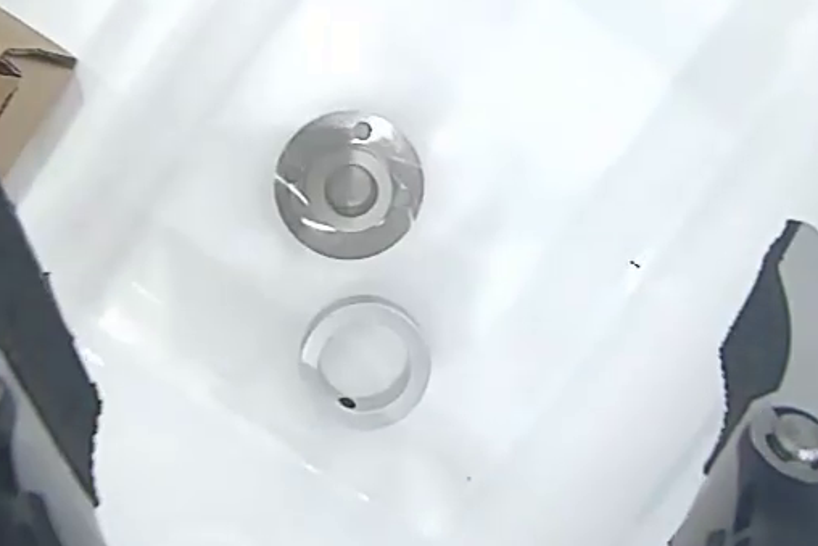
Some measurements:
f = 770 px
the round metal flange at (347, 189) est. width: 5.5 centimeters
